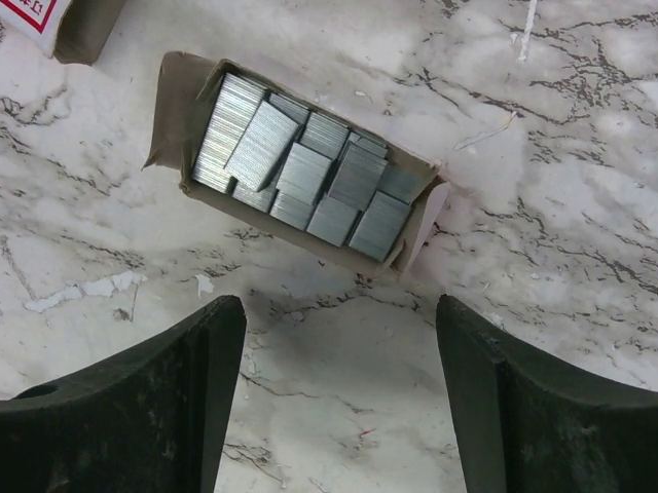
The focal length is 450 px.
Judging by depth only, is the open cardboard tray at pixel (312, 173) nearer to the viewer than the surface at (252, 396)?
yes
